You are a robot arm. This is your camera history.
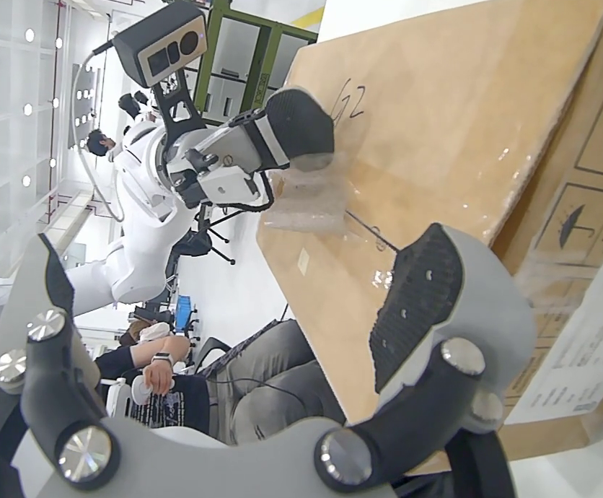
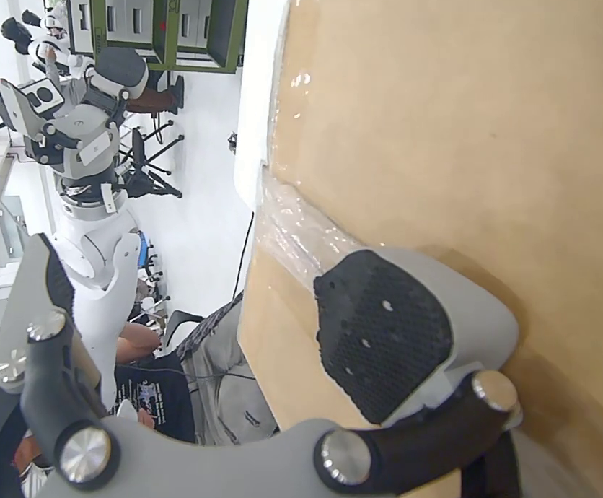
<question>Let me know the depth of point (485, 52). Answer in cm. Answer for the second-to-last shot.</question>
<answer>Approximately 15 cm.</answer>
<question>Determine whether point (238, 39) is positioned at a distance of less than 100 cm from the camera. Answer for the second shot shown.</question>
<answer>Nope</answer>
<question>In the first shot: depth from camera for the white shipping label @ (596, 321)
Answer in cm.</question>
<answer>About 19 cm from the camera.</answer>
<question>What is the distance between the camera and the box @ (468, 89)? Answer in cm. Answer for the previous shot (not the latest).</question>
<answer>Maybe 16 cm.</answer>
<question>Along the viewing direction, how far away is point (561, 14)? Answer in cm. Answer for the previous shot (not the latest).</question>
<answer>Approximately 12 cm.</answer>
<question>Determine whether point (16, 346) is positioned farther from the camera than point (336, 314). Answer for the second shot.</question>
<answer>Nope</answer>
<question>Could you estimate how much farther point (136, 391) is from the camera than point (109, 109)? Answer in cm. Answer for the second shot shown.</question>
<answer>About 58 cm further away.</answer>
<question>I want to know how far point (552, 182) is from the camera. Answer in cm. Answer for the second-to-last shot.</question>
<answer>Around 14 cm.</answer>
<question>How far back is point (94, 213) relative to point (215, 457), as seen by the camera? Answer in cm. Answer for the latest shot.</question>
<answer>Estimated 29 cm.</answer>
